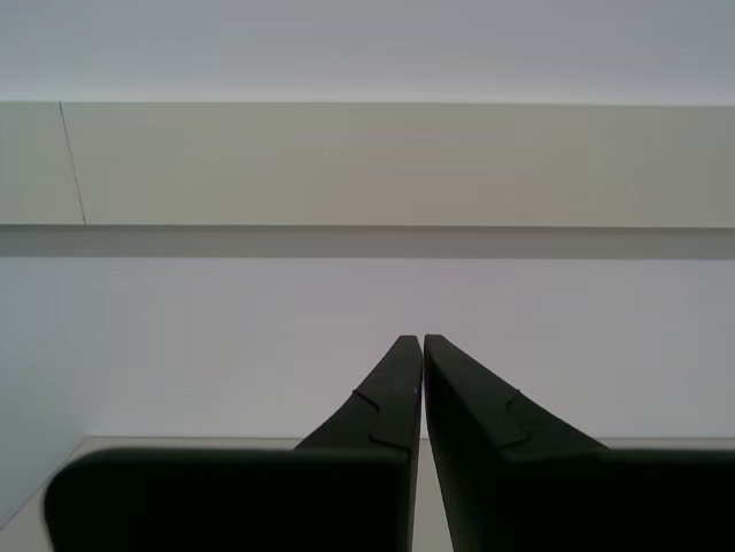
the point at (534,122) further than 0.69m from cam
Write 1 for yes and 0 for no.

0

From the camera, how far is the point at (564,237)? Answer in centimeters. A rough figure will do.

approx. 55cm

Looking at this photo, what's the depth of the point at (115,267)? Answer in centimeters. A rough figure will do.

approx. 57cm

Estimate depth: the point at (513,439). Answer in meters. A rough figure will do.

approx. 0.06m

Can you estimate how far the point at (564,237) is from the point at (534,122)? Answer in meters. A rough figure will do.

approx. 0.16m

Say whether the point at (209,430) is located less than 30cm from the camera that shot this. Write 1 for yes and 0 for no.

0

